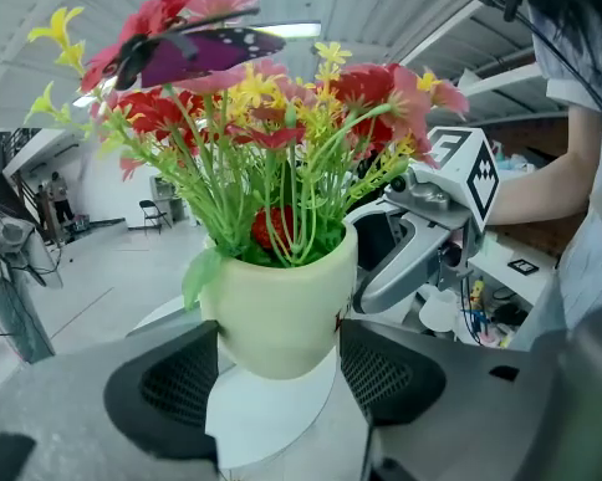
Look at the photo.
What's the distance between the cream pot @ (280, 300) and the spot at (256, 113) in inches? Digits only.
3
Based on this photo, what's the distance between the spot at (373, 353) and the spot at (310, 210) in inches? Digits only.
3
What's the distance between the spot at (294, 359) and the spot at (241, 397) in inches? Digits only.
11
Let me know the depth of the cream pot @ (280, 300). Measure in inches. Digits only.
3
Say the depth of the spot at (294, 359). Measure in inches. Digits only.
4
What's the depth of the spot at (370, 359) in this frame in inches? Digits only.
3
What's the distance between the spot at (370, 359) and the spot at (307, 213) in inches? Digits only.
3
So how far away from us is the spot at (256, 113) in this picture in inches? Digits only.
2
